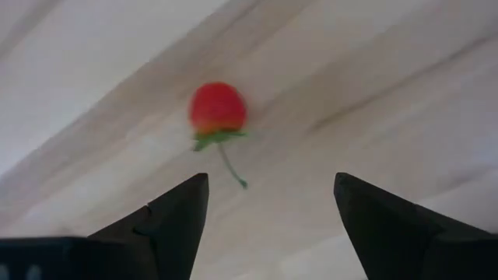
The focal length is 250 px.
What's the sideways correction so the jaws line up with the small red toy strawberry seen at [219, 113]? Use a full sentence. To be in line with the small red toy strawberry, the fingertips should slide 1.0 in left.
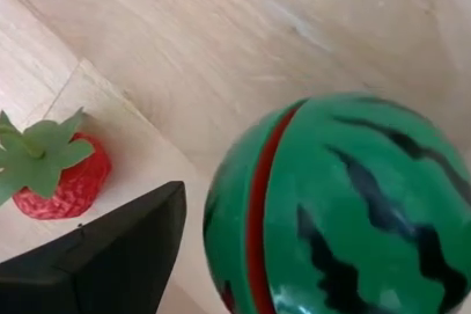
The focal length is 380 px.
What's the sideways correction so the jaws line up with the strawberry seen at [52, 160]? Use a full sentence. To be in line with the strawberry seen at [52, 160], the fingertips should slide 3.2 in left.
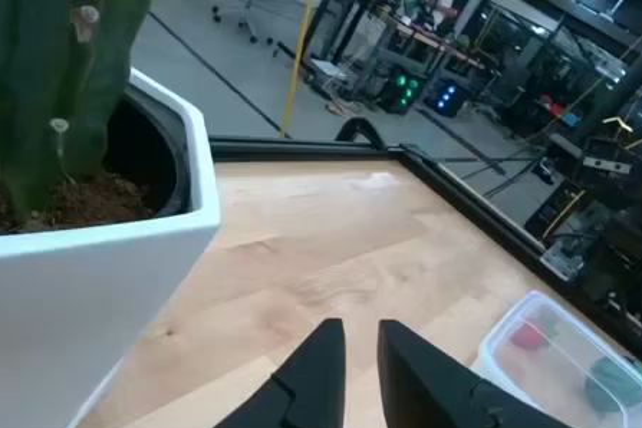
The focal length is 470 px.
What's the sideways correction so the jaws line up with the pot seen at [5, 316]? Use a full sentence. To be in line with the pot, the fingertips should slide 3.3 in left.
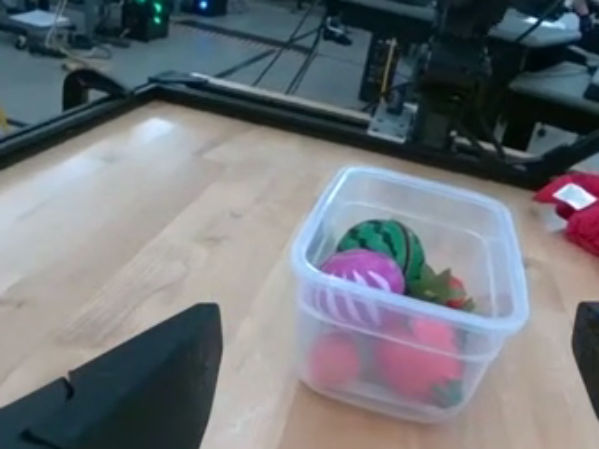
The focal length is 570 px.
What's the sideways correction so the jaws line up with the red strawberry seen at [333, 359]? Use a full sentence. To be in line with the red strawberry seen at [333, 359], the fingertips should slide 0.8 in left.
